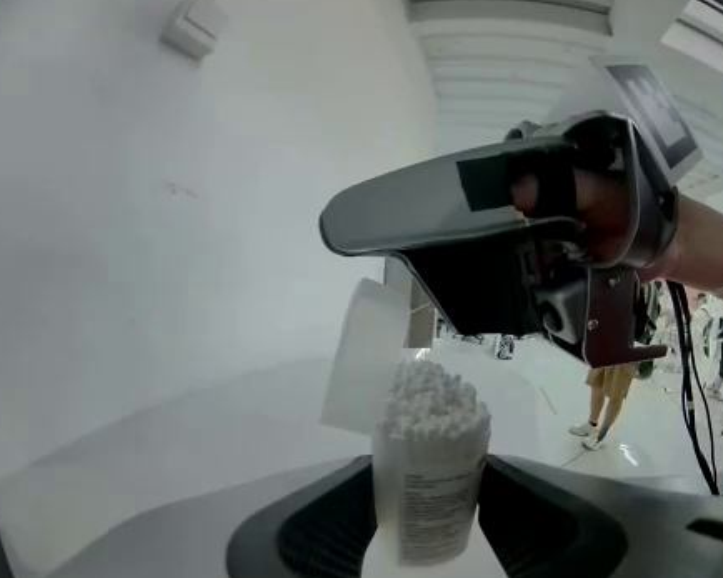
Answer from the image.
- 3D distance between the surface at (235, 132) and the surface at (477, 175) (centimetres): 51
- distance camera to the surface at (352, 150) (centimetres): 83
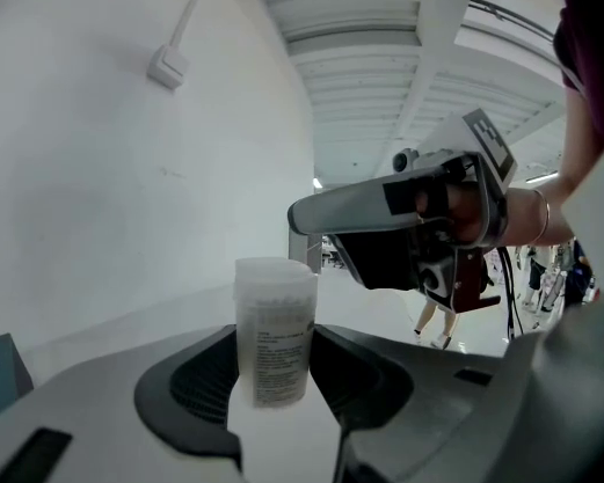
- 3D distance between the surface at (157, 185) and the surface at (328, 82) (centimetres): 226
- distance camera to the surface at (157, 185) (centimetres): 29
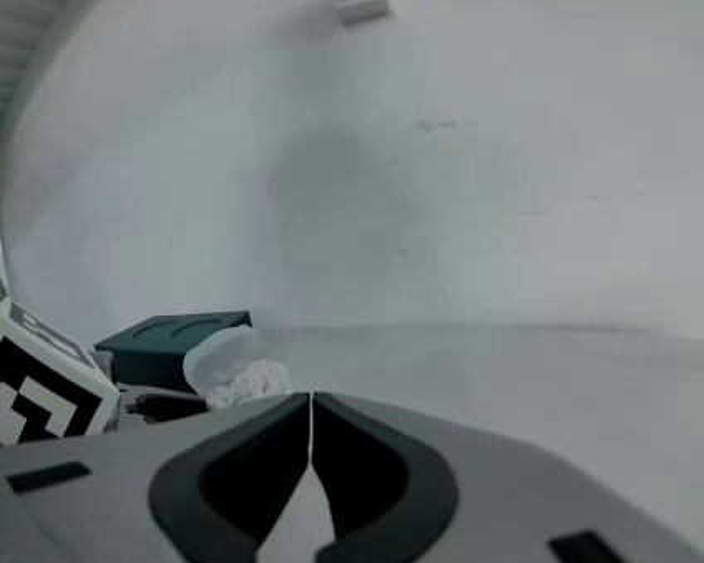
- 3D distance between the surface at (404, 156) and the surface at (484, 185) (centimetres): 13
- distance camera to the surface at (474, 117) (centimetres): 32
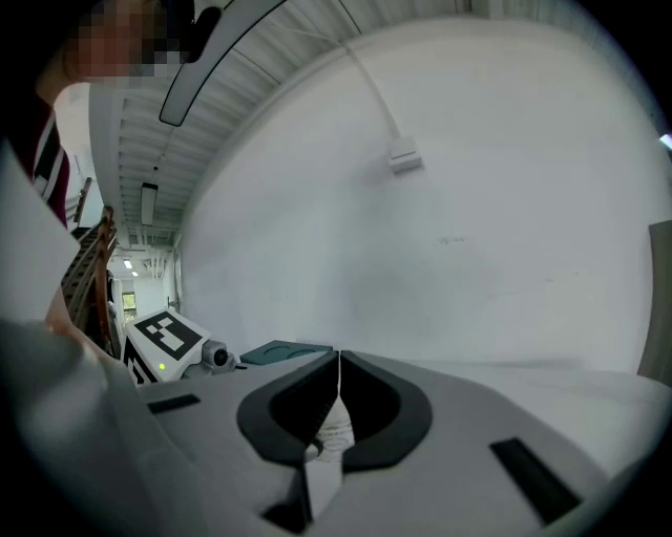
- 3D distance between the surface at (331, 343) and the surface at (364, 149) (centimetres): 65
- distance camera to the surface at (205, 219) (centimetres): 111
